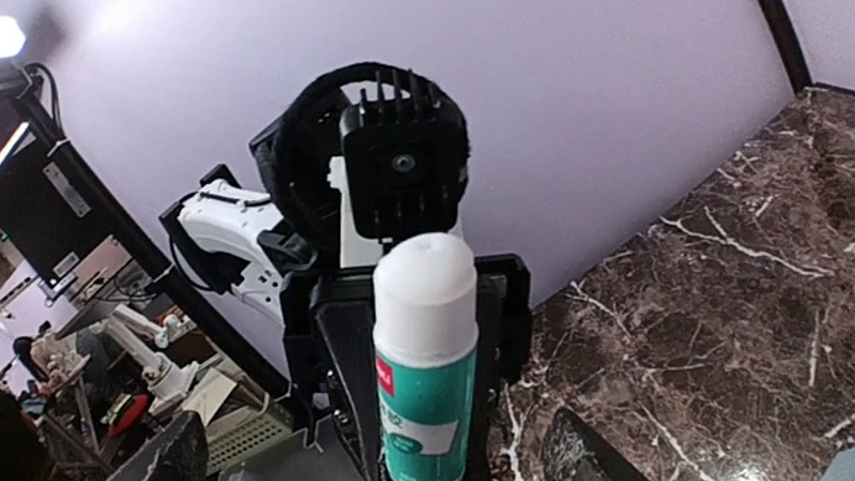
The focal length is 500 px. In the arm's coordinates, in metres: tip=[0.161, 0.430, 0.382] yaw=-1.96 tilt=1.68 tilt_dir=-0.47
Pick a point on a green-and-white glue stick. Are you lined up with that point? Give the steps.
Green-and-white glue stick: at (424, 395)
Where the gripper would land, going straight down: below the picture
Error right in the picture ≈ 0.010 m
Error up in the picture ≈ 0.010 m
Picture right, in the arm's axes = (cos(yaw), sin(yaw)) = (cos(-1.96), sin(-1.96)) = (-0.379, -0.925)
Picture up, in the arm's axes = (-sin(yaw), cos(yaw)) = (0.925, -0.379)
Move = error right × picture right + error up × picture up = 0.010 × (-0.379, -0.925) + 0.010 × (0.925, -0.379) = (0.005, -0.013) m
New position = tip + move = (0.161, 0.430) + (0.005, -0.013) = (0.166, 0.417) m
Length of the move = √(0.005² + (-0.013)²) = 0.014 m
Lined up (within 0.02 m)? 0.014 < 0.02, so yes
